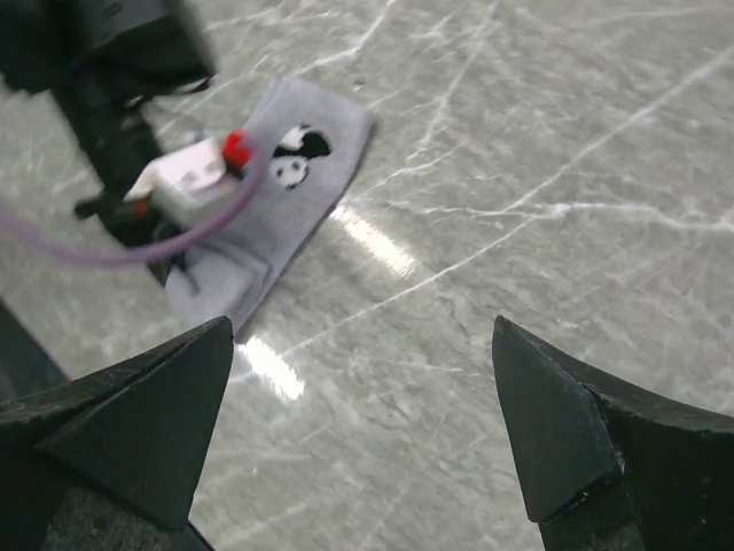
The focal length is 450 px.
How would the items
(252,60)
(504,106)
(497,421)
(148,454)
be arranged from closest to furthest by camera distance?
(148,454)
(497,421)
(504,106)
(252,60)

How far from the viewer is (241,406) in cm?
41.7

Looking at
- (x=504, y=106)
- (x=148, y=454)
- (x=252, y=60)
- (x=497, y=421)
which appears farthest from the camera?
(x=252, y=60)

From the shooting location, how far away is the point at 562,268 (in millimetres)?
396

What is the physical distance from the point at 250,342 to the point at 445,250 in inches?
7.96

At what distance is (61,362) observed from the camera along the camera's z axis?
453mm

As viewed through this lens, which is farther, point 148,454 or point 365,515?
point 365,515

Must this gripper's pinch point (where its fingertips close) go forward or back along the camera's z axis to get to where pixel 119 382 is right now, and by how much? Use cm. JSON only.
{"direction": "back", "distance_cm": 5.9}

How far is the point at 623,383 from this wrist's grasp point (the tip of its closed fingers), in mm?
80

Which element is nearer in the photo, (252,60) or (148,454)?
(148,454)

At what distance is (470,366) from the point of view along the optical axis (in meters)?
0.393

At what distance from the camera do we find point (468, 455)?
380 mm

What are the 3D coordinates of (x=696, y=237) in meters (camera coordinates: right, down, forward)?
(0.276, -0.031, 0.384)

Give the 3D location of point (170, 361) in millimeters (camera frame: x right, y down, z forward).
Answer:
(-48, 21, 106)

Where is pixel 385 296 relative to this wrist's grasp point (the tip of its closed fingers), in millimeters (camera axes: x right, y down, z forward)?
(14, 3, 266)

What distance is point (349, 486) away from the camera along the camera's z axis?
0.390 meters

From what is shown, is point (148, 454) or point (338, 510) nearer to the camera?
point (148, 454)

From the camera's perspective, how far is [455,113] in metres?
0.437

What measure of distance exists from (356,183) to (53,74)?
246 mm

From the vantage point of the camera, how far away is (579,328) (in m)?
0.385

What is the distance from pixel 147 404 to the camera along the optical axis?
0.312 ft

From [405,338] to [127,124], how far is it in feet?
0.917

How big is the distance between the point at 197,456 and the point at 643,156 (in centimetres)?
43.3

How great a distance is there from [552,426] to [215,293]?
0.361m

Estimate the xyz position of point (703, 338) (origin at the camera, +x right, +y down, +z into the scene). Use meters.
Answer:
(0.271, 0.054, 0.369)

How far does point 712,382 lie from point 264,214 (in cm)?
42.1

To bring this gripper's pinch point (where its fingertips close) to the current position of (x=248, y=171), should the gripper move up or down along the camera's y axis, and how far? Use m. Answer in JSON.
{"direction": "up", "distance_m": 0.090}
